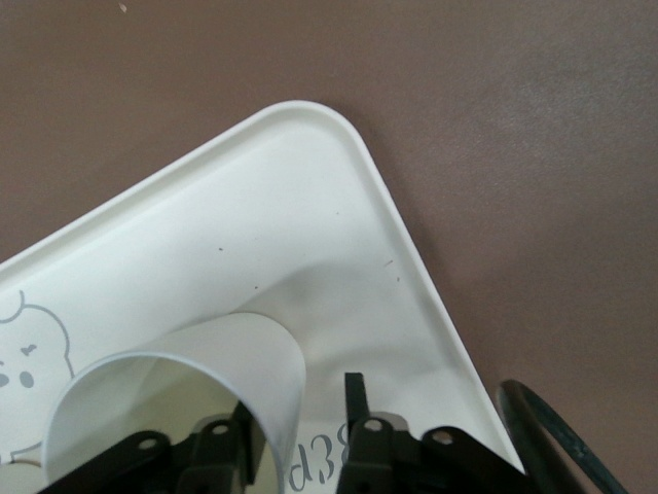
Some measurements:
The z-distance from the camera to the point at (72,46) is 20 cm.
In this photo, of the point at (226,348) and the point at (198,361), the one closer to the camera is the point at (198,361).
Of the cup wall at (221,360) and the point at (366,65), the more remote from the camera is the point at (366,65).
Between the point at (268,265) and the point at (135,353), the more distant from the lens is the point at (268,265).
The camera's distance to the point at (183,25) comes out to 19 cm.
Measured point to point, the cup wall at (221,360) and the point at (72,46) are 18 cm apart.
